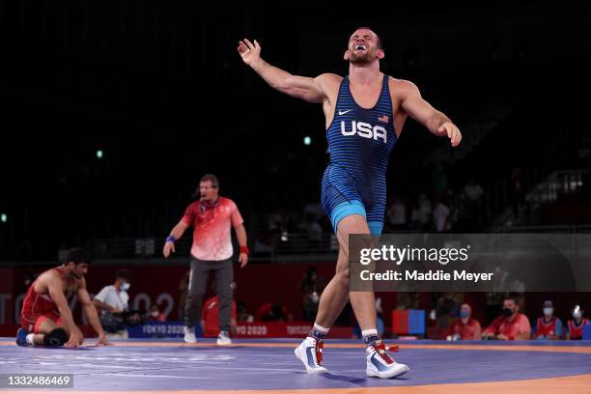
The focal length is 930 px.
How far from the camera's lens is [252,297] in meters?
18.3

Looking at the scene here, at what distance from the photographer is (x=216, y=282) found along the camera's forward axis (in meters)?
10.1

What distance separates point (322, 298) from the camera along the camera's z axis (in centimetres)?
541

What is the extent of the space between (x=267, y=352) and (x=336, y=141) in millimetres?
2791

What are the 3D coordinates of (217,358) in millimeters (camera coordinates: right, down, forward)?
(-577, 1200, 6867)

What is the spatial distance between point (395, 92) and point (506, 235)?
11288mm

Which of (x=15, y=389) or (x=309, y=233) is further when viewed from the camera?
(x=309, y=233)

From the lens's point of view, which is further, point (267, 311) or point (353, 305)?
point (267, 311)

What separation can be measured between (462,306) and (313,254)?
19.8ft

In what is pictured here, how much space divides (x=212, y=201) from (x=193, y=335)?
1473 millimetres

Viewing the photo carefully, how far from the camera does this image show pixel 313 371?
5.22m

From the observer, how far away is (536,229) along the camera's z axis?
54.2ft

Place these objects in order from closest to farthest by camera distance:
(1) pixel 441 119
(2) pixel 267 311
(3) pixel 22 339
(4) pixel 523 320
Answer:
1. (1) pixel 441 119
2. (3) pixel 22 339
3. (4) pixel 523 320
4. (2) pixel 267 311

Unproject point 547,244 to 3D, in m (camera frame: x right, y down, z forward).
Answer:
(4.18, 0.79, 15.39)

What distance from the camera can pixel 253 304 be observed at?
1839 centimetres

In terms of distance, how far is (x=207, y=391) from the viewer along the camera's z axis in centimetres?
417

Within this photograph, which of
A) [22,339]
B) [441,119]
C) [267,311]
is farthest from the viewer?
[267,311]

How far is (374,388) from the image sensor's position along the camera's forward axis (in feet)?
14.0

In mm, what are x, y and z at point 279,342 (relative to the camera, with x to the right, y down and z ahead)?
(-177, 1610, 10258)

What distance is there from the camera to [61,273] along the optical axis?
920 cm

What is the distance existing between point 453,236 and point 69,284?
9.17 m

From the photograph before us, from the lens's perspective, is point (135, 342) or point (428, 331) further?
point (428, 331)

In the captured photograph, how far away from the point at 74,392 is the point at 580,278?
12621 mm
